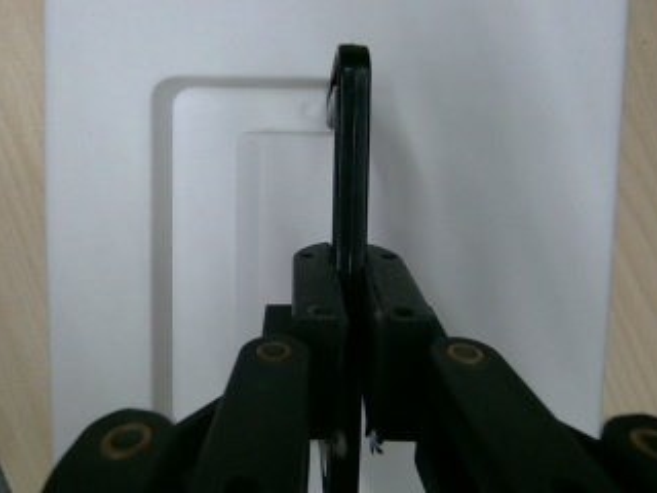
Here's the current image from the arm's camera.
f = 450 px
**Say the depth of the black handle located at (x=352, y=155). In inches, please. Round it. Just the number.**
4

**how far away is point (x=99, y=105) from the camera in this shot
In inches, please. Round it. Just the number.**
8

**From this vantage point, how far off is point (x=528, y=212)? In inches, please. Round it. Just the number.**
10

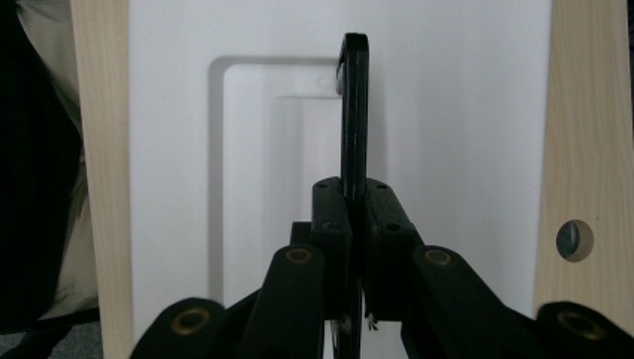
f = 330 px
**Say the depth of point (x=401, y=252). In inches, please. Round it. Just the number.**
3

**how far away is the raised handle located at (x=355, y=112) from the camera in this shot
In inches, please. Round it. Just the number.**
4

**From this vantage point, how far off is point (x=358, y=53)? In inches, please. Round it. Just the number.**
4

